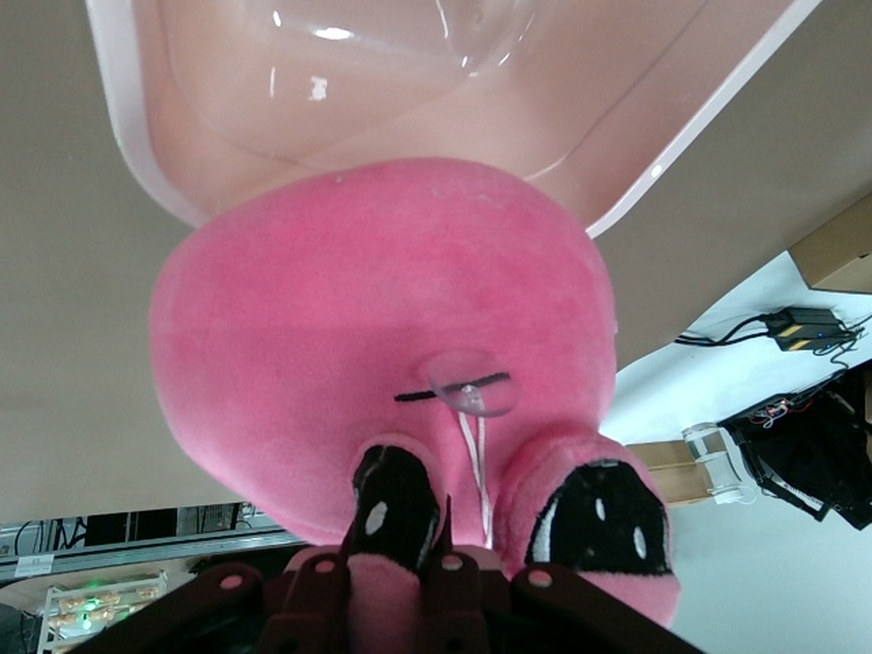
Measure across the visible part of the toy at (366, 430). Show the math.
Physical size ≈ 15.8 cm
Edge pixels: (207, 470), (614, 369)
Apparent size = √((614 − 207)² + (470 − 369)²) = 419 px
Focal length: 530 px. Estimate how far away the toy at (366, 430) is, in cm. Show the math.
Distance = focal length × physical size / apparent size = 530 × 15.8 / 419 = 20.0 cm
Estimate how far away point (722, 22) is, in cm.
21.9
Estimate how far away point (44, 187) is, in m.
0.367
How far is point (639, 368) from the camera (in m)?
0.879
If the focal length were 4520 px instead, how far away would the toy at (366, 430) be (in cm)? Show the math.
Distance = focal length × physical size / apparent size = 4520 × 15.8 / 419 = 170.4 cm
